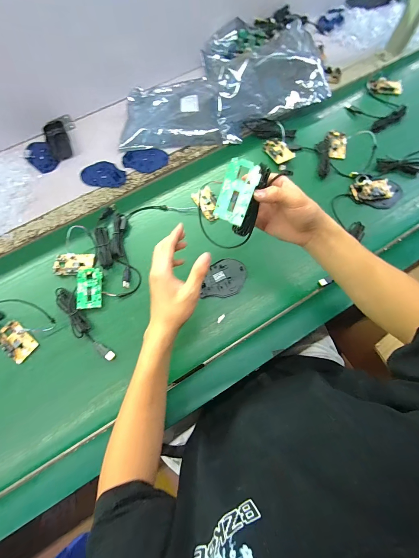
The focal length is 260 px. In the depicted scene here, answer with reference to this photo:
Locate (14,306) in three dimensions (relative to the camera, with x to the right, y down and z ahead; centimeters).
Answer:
(-38.4, 5.5, 50.8)

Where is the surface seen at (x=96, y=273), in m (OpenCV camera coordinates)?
(-0.223, -0.011, 0.510)

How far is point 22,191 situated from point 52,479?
59.3 cm

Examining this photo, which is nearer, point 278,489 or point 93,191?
point 278,489

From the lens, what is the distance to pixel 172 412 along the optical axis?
17.36 inches

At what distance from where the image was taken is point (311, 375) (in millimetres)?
423

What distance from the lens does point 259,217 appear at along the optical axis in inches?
15.51

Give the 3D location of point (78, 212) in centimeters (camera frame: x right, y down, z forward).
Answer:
(-29.6, -15.0, 58.1)

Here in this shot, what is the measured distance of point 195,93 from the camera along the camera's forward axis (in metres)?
0.655

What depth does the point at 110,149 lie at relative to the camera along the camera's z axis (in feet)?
2.113

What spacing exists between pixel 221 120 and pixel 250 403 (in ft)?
2.026

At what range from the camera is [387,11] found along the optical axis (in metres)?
0.826

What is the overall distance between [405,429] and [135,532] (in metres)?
0.306

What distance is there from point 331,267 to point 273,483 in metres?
0.286

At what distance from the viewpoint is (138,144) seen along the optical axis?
0.632m

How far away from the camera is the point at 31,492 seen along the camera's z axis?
0.408 metres

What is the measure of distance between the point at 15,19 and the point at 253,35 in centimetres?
62.9

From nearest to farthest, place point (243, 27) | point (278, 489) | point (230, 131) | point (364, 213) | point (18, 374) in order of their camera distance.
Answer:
point (278, 489) < point (18, 374) < point (364, 213) < point (230, 131) < point (243, 27)

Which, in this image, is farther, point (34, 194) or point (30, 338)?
point (34, 194)

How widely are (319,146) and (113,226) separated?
1.691 ft

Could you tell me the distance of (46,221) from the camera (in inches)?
22.60

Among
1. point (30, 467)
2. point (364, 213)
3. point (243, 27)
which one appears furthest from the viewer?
point (243, 27)

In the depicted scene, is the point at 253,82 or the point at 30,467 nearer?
the point at 30,467
